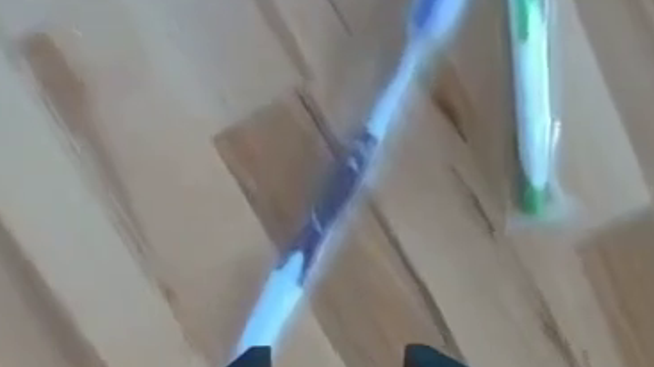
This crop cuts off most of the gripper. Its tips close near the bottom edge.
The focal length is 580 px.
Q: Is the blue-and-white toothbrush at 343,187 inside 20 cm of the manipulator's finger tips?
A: Yes
